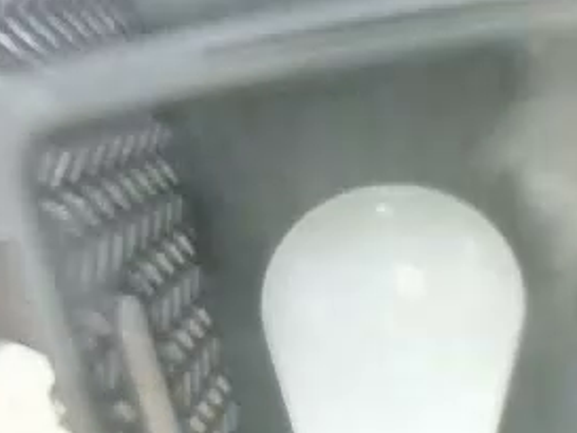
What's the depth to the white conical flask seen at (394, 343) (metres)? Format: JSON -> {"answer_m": 0.174}
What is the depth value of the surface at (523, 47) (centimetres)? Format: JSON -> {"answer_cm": 29.4}
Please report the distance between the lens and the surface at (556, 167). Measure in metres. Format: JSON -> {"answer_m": 0.304}
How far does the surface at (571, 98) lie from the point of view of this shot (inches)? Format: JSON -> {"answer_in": 11.6}
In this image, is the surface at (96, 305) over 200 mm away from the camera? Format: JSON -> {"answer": true}
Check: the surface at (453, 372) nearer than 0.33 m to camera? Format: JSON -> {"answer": true}
